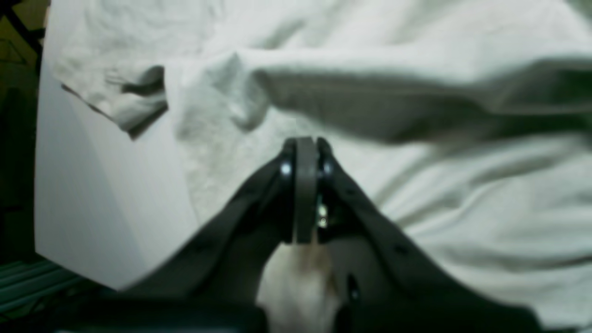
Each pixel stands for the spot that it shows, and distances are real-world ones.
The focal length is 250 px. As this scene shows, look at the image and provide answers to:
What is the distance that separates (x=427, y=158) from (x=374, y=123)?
34 mm

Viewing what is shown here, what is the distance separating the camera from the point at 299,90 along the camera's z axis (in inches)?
5.64

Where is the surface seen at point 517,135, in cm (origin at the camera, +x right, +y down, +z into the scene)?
(10.7, -1.7, 12.4)

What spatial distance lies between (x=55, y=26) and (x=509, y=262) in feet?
1.314

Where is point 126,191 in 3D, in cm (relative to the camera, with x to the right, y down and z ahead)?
(-14.7, 1.9, 21.0)

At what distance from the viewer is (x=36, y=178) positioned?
0.820ft

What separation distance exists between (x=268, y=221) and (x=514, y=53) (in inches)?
4.72

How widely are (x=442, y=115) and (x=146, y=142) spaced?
0.689 feet

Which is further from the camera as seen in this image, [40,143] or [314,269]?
[40,143]

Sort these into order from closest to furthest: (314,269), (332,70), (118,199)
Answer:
(332,70) → (314,269) → (118,199)

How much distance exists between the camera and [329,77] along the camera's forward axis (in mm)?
128

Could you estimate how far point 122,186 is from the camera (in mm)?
212

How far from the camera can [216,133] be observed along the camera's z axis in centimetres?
16.8

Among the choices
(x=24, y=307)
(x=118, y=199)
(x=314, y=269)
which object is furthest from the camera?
(x=24, y=307)

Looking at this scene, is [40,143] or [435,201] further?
[40,143]

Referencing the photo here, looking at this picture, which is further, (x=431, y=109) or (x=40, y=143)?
(x=40, y=143)

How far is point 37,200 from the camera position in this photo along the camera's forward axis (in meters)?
0.251

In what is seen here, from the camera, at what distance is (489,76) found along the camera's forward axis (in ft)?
0.346

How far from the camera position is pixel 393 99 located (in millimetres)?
132

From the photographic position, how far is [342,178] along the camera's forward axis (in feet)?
0.306

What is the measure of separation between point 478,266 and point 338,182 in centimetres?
10.5

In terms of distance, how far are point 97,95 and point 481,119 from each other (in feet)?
0.933

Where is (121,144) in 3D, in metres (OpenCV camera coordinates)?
(-0.151, -0.021, 0.210)
